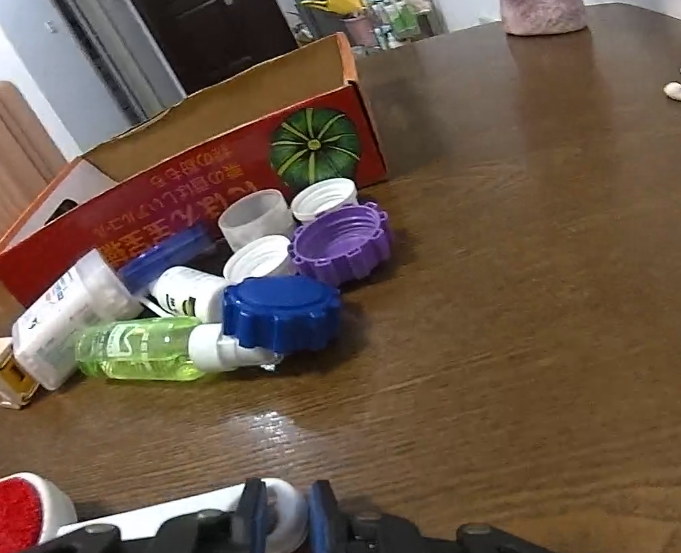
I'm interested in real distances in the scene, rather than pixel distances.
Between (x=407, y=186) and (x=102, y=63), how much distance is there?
12.454 ft

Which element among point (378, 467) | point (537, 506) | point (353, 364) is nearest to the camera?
point (537, 506)

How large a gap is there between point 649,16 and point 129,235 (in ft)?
2.174

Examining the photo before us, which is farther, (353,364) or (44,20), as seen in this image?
(44,20)

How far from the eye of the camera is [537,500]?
0.140 meters

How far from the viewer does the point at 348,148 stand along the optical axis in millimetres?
318

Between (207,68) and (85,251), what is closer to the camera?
(85,251)

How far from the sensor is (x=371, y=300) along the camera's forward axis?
0.806ft

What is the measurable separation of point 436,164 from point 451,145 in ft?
0.095

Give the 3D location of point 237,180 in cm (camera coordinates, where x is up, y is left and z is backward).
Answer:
(6.5, 6.6, -32.9)

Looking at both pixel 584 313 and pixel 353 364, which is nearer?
pixel 584 313

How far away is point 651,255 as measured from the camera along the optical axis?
8.04 inches

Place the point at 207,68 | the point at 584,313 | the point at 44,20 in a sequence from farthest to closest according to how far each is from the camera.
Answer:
the point at 207,68 > the point at 44,20 > the point at 584,313

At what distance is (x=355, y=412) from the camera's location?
195 mm

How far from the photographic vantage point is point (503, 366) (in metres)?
0.187

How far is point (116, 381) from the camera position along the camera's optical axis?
0.888ft

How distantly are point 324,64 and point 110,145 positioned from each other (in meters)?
0.255

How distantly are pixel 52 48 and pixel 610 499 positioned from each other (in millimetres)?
3488

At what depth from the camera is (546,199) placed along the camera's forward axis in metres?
0.262

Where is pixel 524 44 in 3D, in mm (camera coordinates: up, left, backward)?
(267, -209, -505)

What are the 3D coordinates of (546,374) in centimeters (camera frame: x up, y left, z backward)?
(-3.4, -7.8, -17.7)

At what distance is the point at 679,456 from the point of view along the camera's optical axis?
0.432 ft

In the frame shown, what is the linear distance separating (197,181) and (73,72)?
3.256 m
